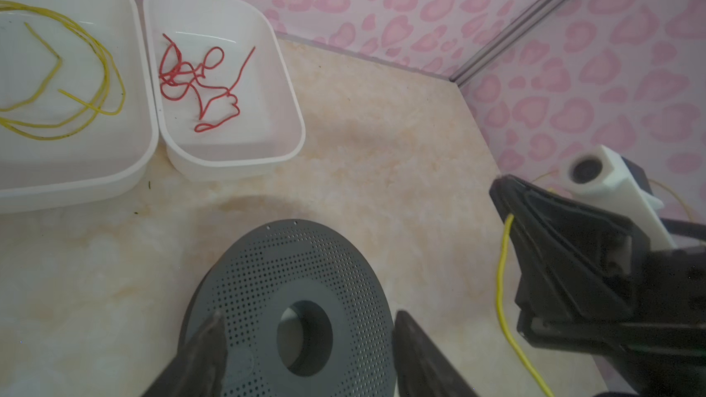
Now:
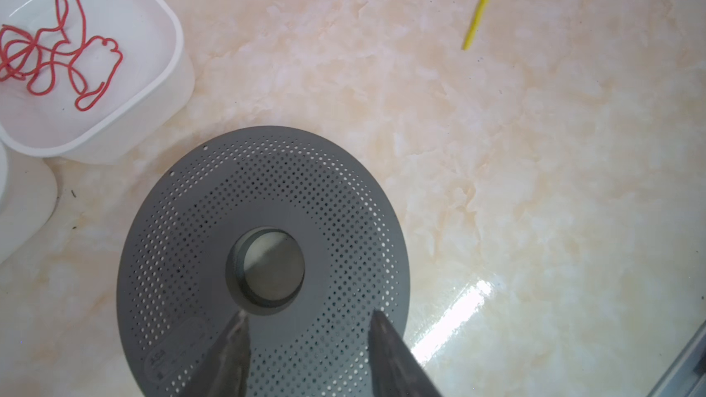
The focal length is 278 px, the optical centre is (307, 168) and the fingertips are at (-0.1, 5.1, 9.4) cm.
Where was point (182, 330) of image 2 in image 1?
[235, 355]
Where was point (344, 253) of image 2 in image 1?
[359, 352]
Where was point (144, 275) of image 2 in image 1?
[224, 294]
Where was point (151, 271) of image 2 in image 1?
[231, 294]
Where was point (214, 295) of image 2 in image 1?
[268, 339]
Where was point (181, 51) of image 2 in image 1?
[300, 149]
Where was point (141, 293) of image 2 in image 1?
[218, 307]
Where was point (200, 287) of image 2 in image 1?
[260, 326]
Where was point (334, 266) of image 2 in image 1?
[351, 359]
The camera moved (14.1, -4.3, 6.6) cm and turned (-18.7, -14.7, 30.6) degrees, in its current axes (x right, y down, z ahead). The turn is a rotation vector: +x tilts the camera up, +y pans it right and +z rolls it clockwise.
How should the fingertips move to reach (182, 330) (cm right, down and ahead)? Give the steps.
In image 1: (235, 355)
Lens distortion: small
With the camera's turn undone = (235, 355) rotated by (18.7, 14.7, -30.6) degrees = (378, 239)
Disparity in x = 378 - 182 = 196 px
Pixels from centre = 378 - 307 = 71 px
Depth = (focal length · move right - pixels from centre · move ahead) / disparity = (278 · 14.1 - 71 · 6.6) / 196 = (3919.8 - 468.6) / 196 = 3451.2 / 196 = 17.6 cm
Right of the camera ≈ -7.9 cm
Down from the camera ≈ 9.5 cm
Offset = (right, down, depth) - fingertips = (-7.9, 9.5, 17.6) - (-0.1, 5.1, 9.4) = (-7.8, 4.4, 8.2) cm
Between the fingers? no
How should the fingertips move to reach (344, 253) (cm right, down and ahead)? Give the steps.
In image 1: (359, 352)
Lens distortion: small
With the camera's turn undone = (359, 352) rotated by (18.7, 14.7, -30.6) degrees = (489, 191)
Disparity in x = 489 - 344 = 145 px
Pixels from centre = 489 - 307 = 182 px
Depth = (focal length · move right - pixels from centre · move ahead) / disparity = (278 · 14.1 - 182 · 6.6) / 145 = (3919.8 - 1201.2) / 145 = 2718.6 / 145 = 18.7 cm
Right of the camera ≈ 2.5 cm
Down from the camera ≈ 5.3 cm
Offset = (right, down, depth) - fingertips = (2.5, 5.3, 18.7) - (-0.1, 5.1, 9.4) = (2.6, 0.2, 9.3) cm
Between the fingers? no
